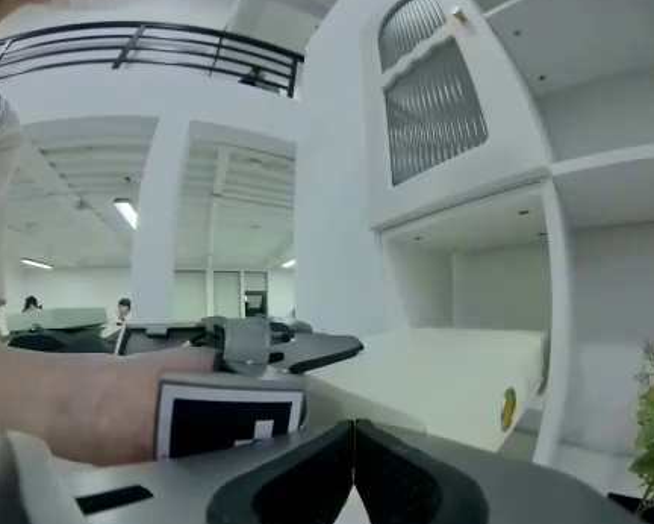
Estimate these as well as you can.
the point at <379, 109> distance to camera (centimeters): 43
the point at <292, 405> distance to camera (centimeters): 8
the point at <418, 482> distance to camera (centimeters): 5
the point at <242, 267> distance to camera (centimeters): 466
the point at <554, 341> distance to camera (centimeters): 15
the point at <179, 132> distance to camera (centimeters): 127
